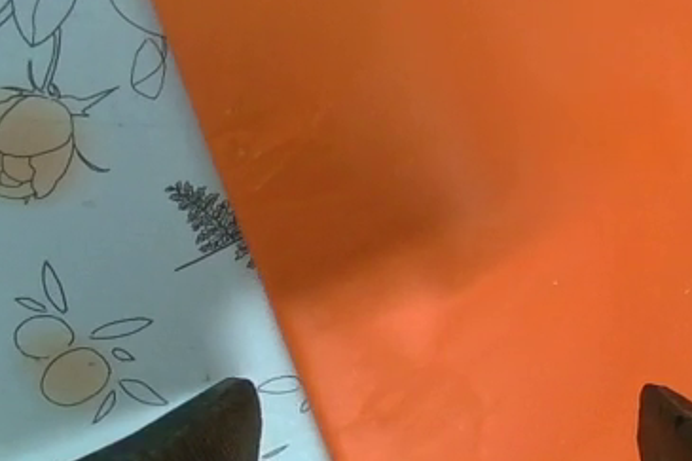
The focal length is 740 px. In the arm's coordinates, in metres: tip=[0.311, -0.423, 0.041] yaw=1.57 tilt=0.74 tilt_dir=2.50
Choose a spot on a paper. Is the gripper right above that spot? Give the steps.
Paper: pixel (575, 126)
Spot straight below the gripper: (392, 355)
Offset right in the image ≈ 0.048 m
Offset up in the image ≈ 0.050 m
Image right, in the arm's axes = (cos(yaw), sin(yaw)) = (cos(1.57), sin(1.57)) = (0.001, 1.000)
Image up, in the arm's axes = (-sin(yaw), cos(yaw)) = (-1.000, 0.001)
Move = offset right · image right + offset up · image up = 0.048 · (0.001, 1.000) + 0.050 · (-1.000, 0.001) = (-0.050, 0.048) m
Goal = tip + move = (0.311, -0.423) + (-0.050, 0.048) = (0.261, -0.375) m
Distance to move = √((-0.050)² + 0.048²) = 0.069 m
Lined up (within 0.02 m)? 0.069 ≥ 0.02, so no
